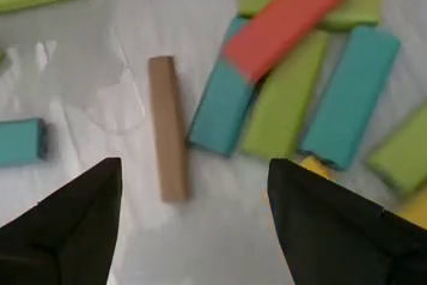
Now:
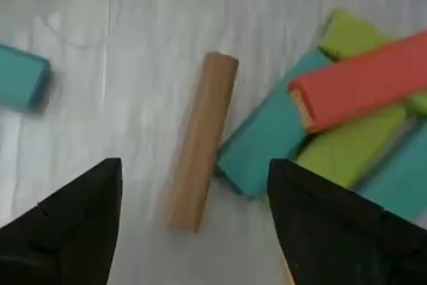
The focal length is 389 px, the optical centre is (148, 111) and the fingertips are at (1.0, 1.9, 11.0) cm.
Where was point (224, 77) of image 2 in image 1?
[164, 74]
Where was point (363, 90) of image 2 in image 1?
[276, 34]
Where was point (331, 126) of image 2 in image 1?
[268, 71]
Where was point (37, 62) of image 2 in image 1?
[33, 122]
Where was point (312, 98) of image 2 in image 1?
[239, 58]
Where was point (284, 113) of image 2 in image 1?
[226, 78]
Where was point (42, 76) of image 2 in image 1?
[39, 130]
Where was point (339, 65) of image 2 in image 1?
[252, 21]
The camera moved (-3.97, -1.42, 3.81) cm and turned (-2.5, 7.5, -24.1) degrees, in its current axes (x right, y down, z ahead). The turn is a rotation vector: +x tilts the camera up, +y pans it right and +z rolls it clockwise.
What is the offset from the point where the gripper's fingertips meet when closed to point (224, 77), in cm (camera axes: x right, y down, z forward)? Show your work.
In image 1: (164, 74)
Lens distortion: small
Corrected for the turn = (164, 74) rotated by (2.5, -7.5, 24.1) degrees = (132, 56)
Parallax in x = 132 - 224 = -92 px
Pixels from centre = 132 - 148 = -16 px
Depth = (focal length * move right - pixels from centre * move ahead) / parallax = (389 * (-3.97) - (-16) * 3.81) / (-92) = (-1544.33 - (-60.96)) / (-92) = -1483.37 / (-92) = 16.1 cm
Right of the camera = (x - centre x) * depth / focal length = (224 - 148) * 16.1 / 389 = 3.1 cm
Down from the camera = (y - centre y) * depth / focal length = (77 - 111) * 16.1 / 389 = -1.4 cm
Offset = (right, down, depth) - fingertips = (3.1, -1.4, 16.1) - (1.0, 1.9, 11.0) = (2.1, -3.3, 5.1) cm
Is that point where the fingertips would close? no
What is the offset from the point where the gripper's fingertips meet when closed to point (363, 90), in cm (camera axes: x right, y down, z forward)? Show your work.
In image 1: (276, 34)
Lens distortion: small
Corrected for the turn = (276, 34) rotated by (2.5, -7.5, 24.1) degrees = (246, 67)
Parallax in x = 246 - 363 = -117 px
Pixels from centre = 246 - 148 = 98 px
Depth = (focal length * move right - pixels from centre * move ahead) / parallax = (389 * (-3.97) - 98 * 3.81) / (-117) = (-1544.33 - 373.38) / (-117) = -1917.71 / (-117) = 16.4 cm
Right of the camera = (x - centre x) * depth / focal length = (363 - 148) * 16.4 / 389 = 9.1 cm
Down from the camera = (y - centre y) * depth / focal length = (90 - 111) * 16.4 / 389 = -0.9 cm
Offset = (right, down, depth) - fingertips = (9.1, -0.9, 16.4) - (1.0, 1.9, 11.0) = (8.1, -2.8, 5.4) cm
Is that point where the fingertips would close? no
